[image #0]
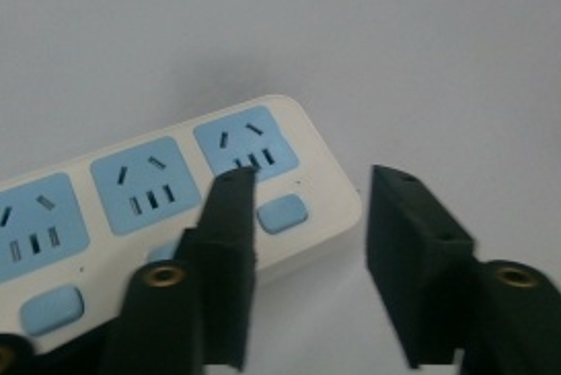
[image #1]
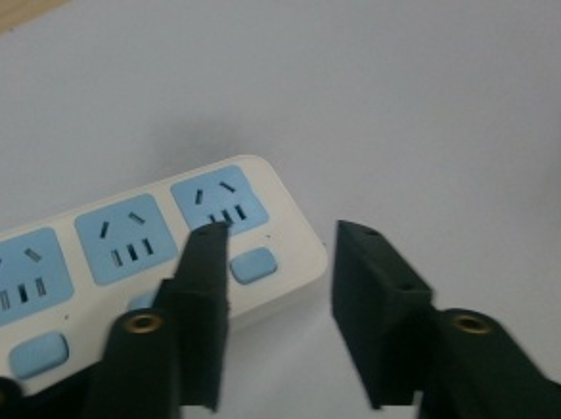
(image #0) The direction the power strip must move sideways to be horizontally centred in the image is right.
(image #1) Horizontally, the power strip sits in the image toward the left.
